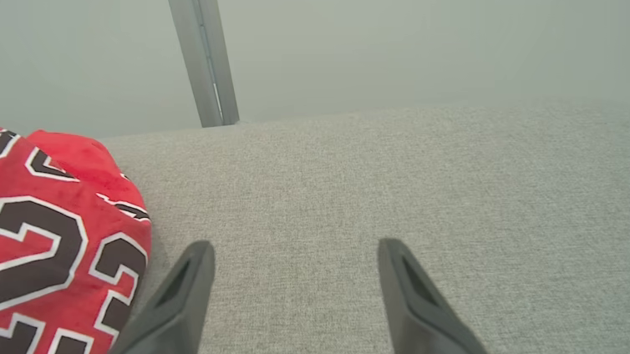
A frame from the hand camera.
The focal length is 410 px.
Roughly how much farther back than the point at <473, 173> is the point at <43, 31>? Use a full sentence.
The point at <43, 31> is more remote from the camera than the point at <473, 173> by 354 mm.
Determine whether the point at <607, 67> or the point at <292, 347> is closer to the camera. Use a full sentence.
Comparing the point at <607, 67> with the point at <292, 347>, the nearer to the camera is the point at <292, 347>.
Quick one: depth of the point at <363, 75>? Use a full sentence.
In this image, the depth of the point at <363, 75> is roughly 727 mm.
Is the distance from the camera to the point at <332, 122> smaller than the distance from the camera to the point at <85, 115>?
yes
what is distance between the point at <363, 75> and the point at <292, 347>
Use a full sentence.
The point at <363, 75> and the point at <292, 347> are 602 mm apart.
